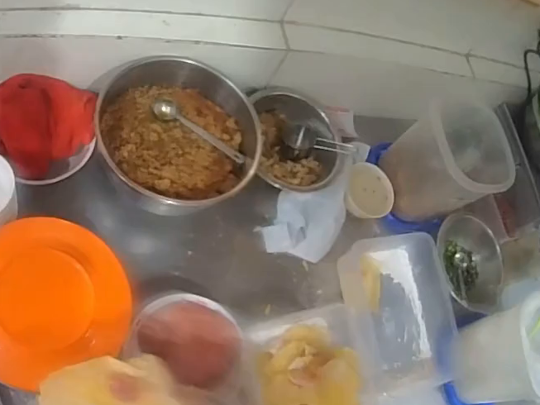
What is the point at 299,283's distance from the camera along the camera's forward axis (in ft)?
2.508

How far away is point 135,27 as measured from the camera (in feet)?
2.019

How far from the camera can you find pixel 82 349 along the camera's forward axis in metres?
0.513

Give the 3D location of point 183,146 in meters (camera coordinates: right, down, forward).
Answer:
(-0.115, -0.075, 0.671)

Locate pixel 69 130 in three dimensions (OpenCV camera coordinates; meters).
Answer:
(-0.265, -0.097, 0.634)

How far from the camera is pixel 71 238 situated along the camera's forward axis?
539 millimetres

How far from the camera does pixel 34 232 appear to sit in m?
0.523

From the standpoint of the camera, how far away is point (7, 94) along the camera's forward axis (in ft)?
1.930

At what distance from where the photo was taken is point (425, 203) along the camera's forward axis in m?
0.824

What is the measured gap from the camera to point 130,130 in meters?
0.642

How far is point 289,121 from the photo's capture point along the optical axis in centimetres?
81.1
